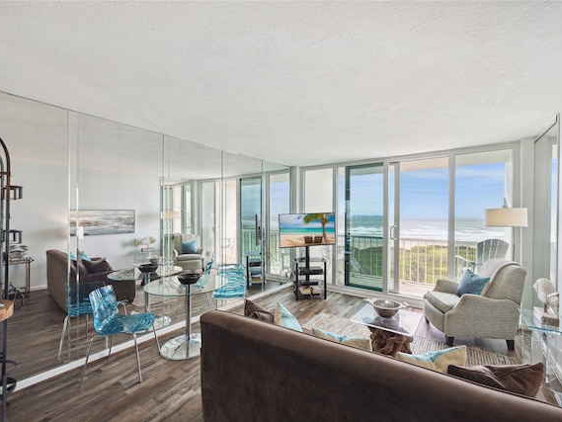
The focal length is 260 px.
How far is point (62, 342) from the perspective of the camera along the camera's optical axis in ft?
8.25

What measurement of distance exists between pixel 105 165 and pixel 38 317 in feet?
4.93

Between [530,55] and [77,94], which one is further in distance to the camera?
[77,94]

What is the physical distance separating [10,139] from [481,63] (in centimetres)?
352

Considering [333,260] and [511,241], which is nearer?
[511,241]

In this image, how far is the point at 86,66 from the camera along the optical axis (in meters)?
1.70

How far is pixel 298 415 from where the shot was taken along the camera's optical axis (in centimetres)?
125

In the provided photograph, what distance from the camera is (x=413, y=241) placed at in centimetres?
458

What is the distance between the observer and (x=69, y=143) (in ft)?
8.16

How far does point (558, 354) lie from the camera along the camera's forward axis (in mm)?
2163

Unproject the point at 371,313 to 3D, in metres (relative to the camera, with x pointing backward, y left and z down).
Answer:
(-2.68, -0.97, 1.08)

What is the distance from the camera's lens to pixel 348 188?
482 centimetres

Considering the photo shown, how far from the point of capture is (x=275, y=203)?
510 centimetres

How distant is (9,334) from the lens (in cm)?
224

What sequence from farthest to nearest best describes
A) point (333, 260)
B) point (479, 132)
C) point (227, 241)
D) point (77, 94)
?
point (333, 260) → point (227, 241) → point (479, 132) → point (77, 94)

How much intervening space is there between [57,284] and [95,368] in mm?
853

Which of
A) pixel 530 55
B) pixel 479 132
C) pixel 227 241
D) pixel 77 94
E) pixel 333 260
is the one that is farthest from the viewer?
pixel 333 260

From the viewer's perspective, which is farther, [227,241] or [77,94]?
[227,241]

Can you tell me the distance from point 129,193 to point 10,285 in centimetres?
123

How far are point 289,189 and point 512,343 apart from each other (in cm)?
400

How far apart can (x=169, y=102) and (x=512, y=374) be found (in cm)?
279

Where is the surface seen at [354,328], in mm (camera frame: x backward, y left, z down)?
(-3282, -951, 1513)

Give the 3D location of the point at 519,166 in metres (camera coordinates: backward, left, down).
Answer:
(-3.31, -3.19, -0.59)
